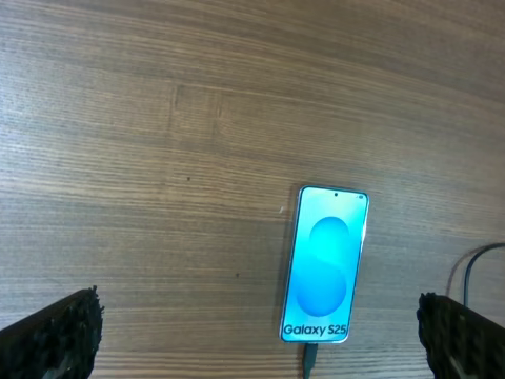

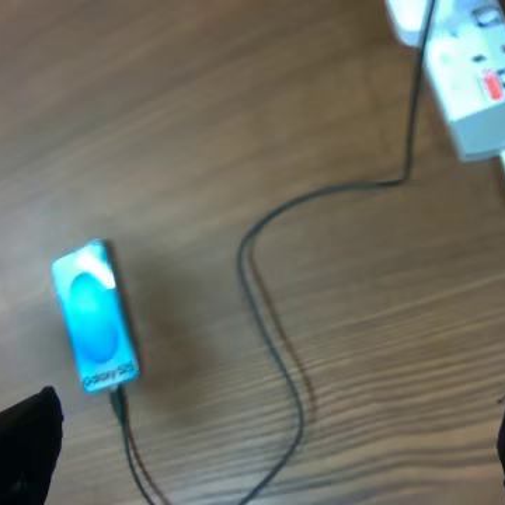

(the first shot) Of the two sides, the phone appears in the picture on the right.
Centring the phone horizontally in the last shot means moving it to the right.
